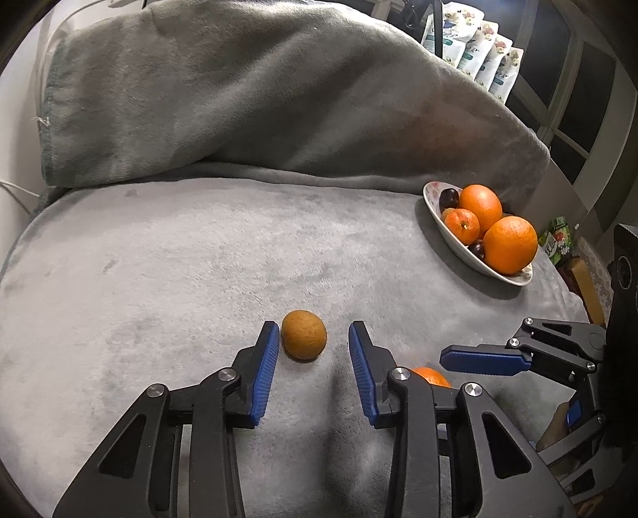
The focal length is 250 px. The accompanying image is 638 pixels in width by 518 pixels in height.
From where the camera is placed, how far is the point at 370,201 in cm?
26.2

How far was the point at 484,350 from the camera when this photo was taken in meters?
0.11

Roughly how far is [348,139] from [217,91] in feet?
0.48

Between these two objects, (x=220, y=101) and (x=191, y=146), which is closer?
(x=220, y=101)

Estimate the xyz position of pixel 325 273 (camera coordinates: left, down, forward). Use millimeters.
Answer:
(-8, 6, 177)

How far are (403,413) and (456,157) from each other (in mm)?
355

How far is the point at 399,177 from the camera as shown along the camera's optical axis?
0.30 meters

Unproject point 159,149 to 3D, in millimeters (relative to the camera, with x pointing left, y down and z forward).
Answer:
(147, -110, 180)

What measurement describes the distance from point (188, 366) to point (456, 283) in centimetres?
22.9

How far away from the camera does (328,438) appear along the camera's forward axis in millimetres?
103

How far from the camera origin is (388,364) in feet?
0.28

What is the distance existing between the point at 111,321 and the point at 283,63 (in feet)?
0.77

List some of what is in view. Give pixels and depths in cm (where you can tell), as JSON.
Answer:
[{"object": "white flowered bowl", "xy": [477, 266], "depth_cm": 20.5}, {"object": "mandarin", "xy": [433, 377]}, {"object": "brown kiwi", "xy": [304, 336], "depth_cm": 12.2}, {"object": "blanket-covered cushion", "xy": [239, 100], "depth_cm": 17.0}, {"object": "grey blanket", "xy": [180, 279], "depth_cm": 14.4}]

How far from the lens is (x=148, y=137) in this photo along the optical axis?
0.17 meters

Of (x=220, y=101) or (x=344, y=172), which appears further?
(x=344, y=172)

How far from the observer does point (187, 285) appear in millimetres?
143

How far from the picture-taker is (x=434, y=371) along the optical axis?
4.71 inches

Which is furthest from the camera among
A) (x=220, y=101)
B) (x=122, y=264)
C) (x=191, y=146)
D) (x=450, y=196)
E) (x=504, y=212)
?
(x=504, y=212)
